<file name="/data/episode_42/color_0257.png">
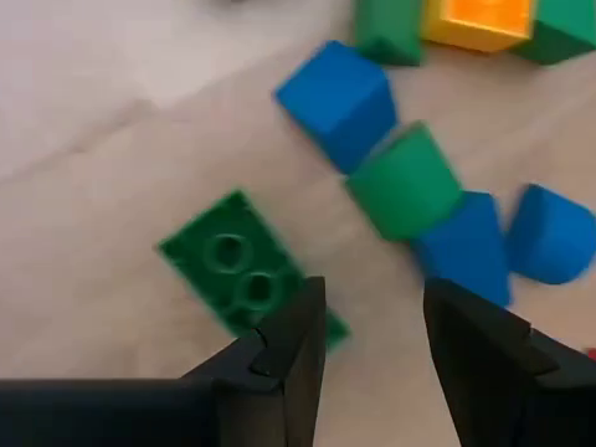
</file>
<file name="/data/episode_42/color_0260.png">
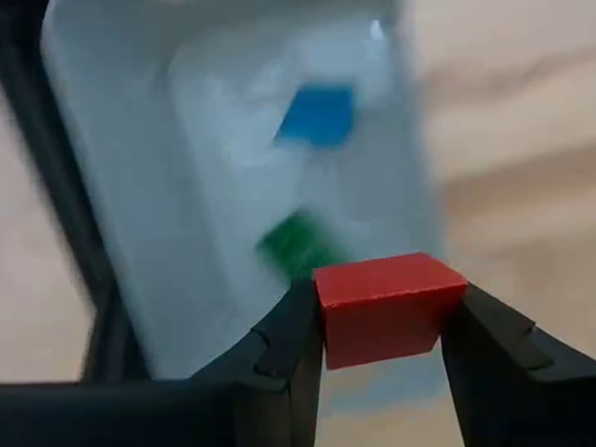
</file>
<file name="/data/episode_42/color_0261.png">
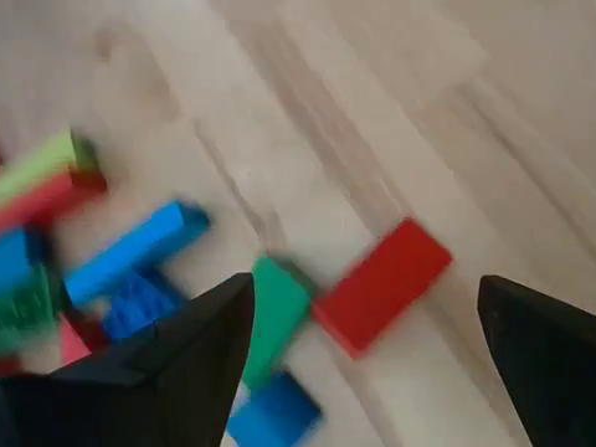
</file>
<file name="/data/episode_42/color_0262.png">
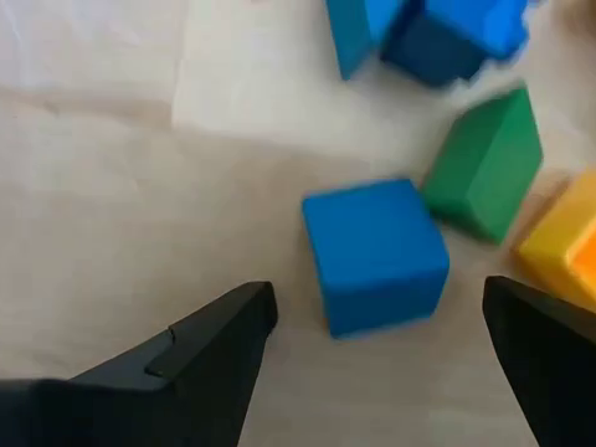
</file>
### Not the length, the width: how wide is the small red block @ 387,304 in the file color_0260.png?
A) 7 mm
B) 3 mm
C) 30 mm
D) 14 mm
C

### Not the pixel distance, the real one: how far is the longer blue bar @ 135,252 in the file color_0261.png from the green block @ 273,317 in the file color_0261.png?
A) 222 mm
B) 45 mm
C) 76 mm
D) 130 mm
C

